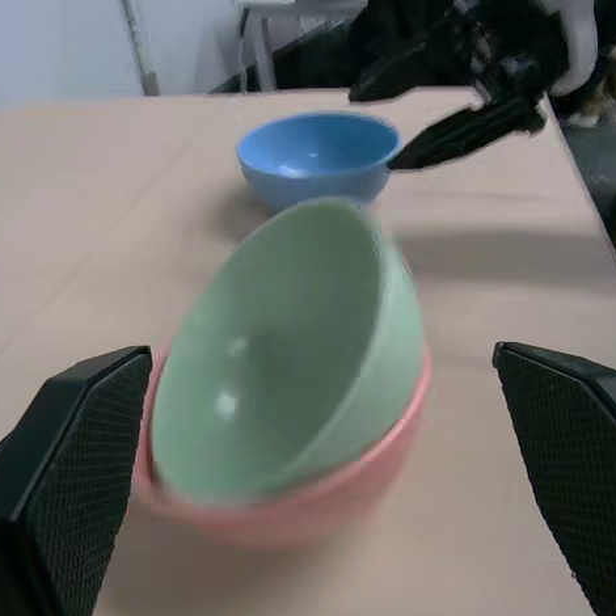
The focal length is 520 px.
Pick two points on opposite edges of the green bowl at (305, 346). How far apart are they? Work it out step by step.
Physical size: about 12.2 cm
Endpoints: (167, 485), (399, 253)
Apparent size = sqrt((399 - 167)^2 + (485 - 253)^2) = 328 px
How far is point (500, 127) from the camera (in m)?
0.278
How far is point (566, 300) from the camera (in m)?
0.329
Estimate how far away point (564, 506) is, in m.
0.079
